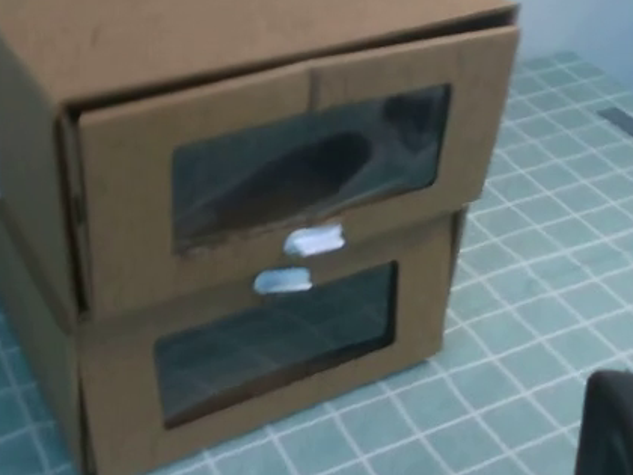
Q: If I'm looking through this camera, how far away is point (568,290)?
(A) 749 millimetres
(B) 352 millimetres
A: (A)
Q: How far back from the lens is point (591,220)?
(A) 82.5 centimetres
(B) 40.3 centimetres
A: (A)
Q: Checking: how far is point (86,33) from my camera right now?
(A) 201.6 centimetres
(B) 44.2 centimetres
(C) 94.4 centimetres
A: (B)
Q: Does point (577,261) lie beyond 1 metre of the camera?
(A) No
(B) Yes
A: (A)
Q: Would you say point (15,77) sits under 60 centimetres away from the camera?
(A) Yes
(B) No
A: (A)
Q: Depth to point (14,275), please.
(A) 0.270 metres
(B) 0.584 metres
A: (B)
